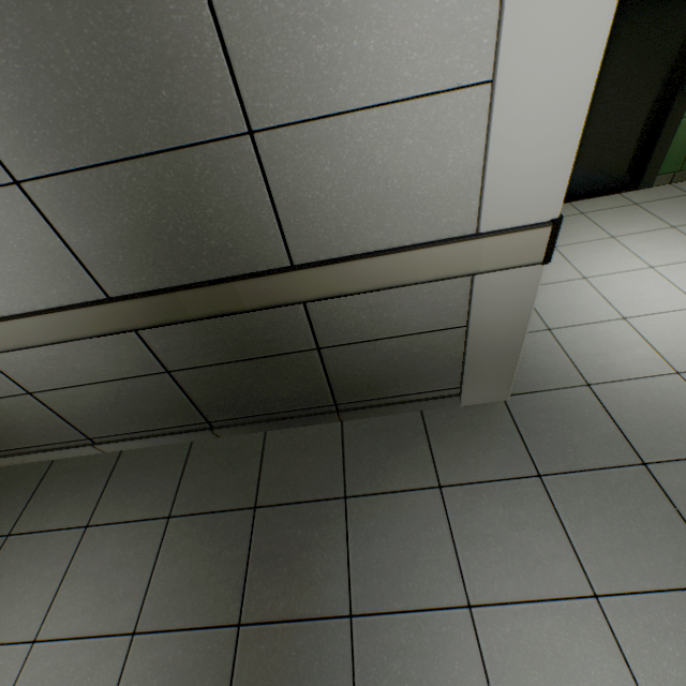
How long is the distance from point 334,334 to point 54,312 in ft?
4.00

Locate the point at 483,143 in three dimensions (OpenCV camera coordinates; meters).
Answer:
(0.46, -0.65, 1.12)

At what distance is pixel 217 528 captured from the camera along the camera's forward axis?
1.83m

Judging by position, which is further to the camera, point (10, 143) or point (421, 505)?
point (421, 505)

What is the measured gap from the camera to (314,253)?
4.51ft

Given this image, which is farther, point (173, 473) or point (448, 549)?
point (173, 473)

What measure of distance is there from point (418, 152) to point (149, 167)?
2.92 feet

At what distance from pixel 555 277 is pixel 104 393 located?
3304mm

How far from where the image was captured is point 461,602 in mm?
1441

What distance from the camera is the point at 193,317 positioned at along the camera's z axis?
1.52 metres

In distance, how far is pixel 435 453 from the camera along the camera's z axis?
192 cm

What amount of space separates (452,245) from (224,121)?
2.91 feet

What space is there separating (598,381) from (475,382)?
0.80 meters

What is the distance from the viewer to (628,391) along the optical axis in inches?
78.2

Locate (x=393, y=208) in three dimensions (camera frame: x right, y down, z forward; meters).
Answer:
(0.19, -0.49, 1.26)

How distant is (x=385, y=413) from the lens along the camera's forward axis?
213cm

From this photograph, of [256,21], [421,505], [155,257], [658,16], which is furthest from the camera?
[658,16]

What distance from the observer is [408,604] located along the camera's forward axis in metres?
1.47

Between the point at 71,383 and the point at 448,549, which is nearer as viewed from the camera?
the point at 448,549

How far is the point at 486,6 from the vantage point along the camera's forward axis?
90 cm

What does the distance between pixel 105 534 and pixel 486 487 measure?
6.86 feet

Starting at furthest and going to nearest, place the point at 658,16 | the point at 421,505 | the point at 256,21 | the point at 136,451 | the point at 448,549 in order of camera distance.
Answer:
the point at 658,16, the point at 136,451, the point at 421,505, the point at 448,549, the point at 256,21

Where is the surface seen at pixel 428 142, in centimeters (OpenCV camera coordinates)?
(28, -65, 111)
